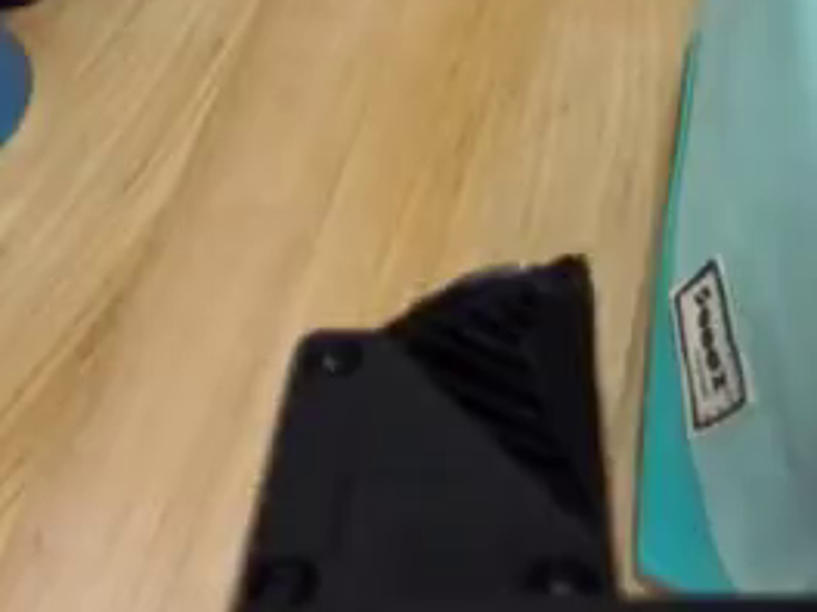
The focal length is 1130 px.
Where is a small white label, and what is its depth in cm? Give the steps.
Position in the image: (710, 357)
Edges: (697, 272), (722, 422)
Apparent size = √((722 - 697)² + (422 - 272)²) = 152 px
Actual size ≈ 3.2 cm
Depth = focal length · actual size / apparent size = 1130 · 3.2 / 152 = 23.8 cm
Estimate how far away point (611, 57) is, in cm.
33.7
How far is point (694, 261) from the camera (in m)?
0.237
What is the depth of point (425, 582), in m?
0.123
